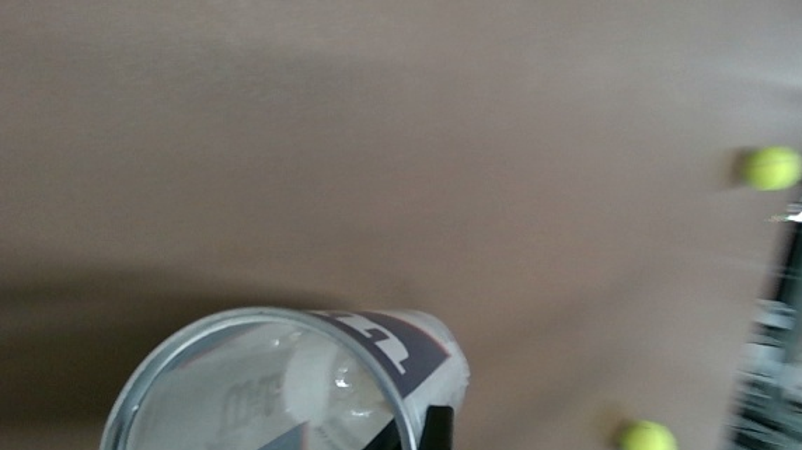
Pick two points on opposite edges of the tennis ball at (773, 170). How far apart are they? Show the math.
Real span ≈ 6.4 cm
Edge pixels: (773, 146), (773, 189)
Apparent span = 189 - 146 = 43 px
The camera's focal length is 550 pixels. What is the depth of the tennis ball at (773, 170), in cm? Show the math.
Distance = focal length × real span / apparent span = 550 × 6.4 / 43 = 81.9 cm
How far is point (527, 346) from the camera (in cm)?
51.4
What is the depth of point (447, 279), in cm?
40.8
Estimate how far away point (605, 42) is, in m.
0.471
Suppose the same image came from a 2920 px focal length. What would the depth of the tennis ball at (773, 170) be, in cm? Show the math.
Distance = focal length × real span / apparent span = 2920 × 6.4 / 43 = 434.6 cm
